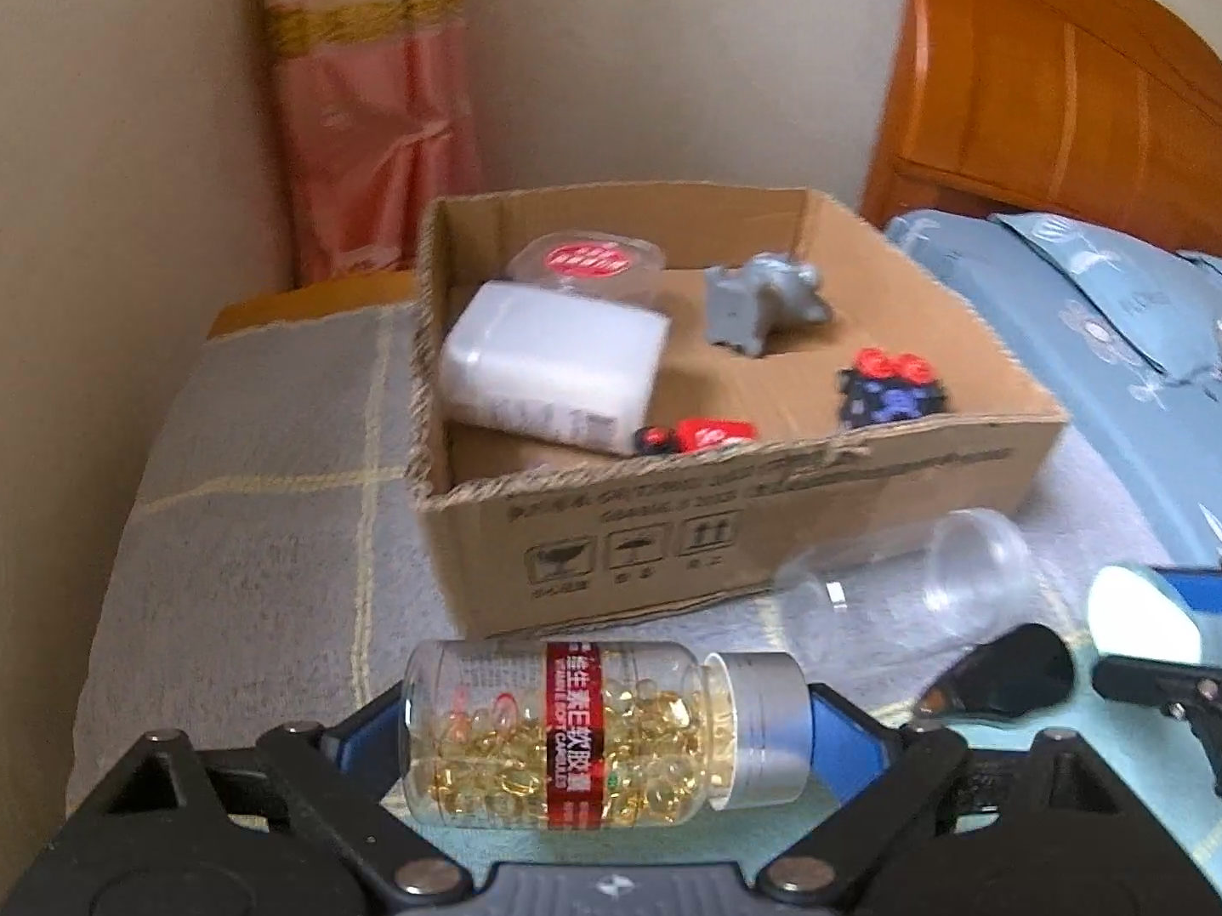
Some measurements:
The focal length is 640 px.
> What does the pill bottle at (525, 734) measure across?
Roughly 3.8 cm
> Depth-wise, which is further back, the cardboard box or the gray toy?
The gray toy
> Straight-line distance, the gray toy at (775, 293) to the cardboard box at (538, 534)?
Roughly 20.1 cm
